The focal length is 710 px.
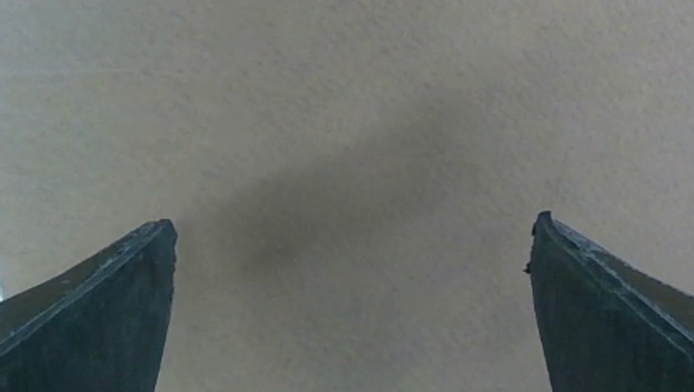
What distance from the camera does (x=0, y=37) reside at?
15.5cm

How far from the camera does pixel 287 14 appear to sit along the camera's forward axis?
169 millimetres

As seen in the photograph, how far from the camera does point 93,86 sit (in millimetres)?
161

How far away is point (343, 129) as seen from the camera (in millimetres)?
176

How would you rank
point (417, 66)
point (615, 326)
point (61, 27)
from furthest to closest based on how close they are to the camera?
point (417, 66), point (61, 27), point (615, 326)

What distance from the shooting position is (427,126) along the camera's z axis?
18.1 cm

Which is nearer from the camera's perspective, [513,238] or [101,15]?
[101,15]

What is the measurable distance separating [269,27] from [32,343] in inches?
4.03

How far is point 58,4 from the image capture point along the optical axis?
157mm

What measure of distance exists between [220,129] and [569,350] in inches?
3.64

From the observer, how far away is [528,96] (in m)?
0.19

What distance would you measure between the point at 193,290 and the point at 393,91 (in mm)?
69

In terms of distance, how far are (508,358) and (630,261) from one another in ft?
0.15

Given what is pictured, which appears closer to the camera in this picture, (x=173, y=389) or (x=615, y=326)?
(x=615, y=326)

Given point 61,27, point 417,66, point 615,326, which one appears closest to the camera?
point 615,326

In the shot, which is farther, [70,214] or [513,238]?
[513,238]

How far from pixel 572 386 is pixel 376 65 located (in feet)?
0.29

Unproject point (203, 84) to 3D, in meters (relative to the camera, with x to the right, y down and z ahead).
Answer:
(-0.034, -0.026, 0.167)

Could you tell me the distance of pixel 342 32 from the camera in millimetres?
172

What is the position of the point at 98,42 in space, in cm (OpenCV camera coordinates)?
(-5.6, -3.5, 16.0)

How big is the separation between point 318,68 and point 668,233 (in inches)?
4.35

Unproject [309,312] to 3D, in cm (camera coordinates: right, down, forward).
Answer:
(-0.9, 2.9, 18.0)

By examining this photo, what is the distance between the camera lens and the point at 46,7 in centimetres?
15.6
